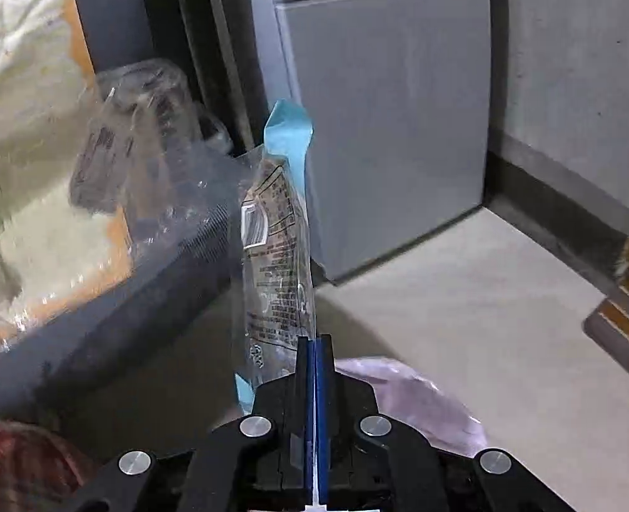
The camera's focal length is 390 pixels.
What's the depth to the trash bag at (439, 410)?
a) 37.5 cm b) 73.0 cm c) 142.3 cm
a)
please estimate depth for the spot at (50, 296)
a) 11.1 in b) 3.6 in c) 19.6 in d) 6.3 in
a)
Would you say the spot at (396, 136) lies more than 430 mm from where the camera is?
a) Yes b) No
a)
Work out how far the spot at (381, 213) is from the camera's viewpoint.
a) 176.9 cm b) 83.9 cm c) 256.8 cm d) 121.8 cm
b)
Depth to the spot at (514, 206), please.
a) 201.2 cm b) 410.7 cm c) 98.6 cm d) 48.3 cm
c)
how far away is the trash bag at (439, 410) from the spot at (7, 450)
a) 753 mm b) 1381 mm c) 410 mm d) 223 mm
c)
